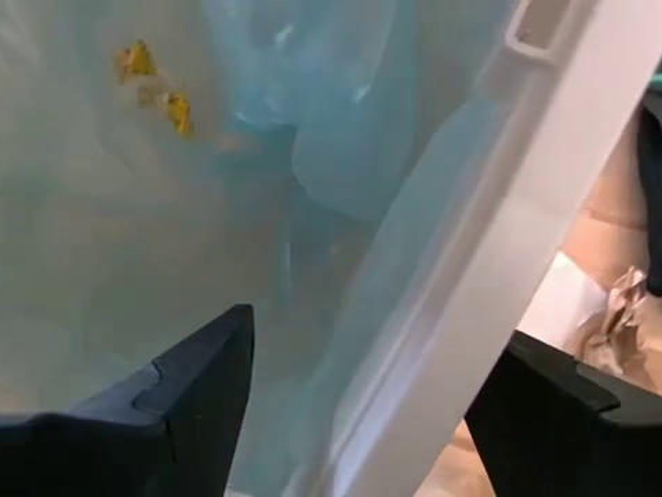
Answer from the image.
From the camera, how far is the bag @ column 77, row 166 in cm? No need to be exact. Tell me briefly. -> Around 22 centimeters.
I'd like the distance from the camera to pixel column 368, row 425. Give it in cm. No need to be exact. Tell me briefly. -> 7 centimeters, roughly.
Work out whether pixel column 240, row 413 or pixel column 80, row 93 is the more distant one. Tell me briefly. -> Pixel column 80, row 93 lies farther out.
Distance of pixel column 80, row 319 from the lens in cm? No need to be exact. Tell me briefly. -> About 22 centimeters.
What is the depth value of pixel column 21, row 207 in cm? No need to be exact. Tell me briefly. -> Pixel column 21, row 207 sits about 21 centimeters away.
